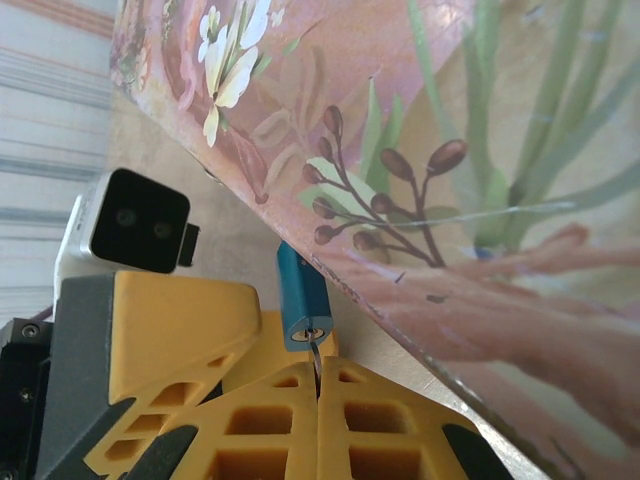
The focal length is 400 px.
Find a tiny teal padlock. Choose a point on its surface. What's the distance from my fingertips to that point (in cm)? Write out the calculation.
Where the fingertips would meet: pixel (320, 379), depth: about 9.4 cm
Tiny teal padlock: pixel (305, 309), depth: about 9.0 cm
Forward = object depth - fingertip depth = 9.0 - 9.4 = -0.4 cm
Right of the fingertips: about -0.3 cm
Down from the fingertips: about -1.8 cm
Distance = sqrt(forward^2 + right^2 + down^2) = sqrt((-0.4)^2 + (-0.3)^2 + (-1.8)^2) = 1.9 cm
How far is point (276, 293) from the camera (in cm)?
21.4
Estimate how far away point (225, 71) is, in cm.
8.6
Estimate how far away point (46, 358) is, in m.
0.133
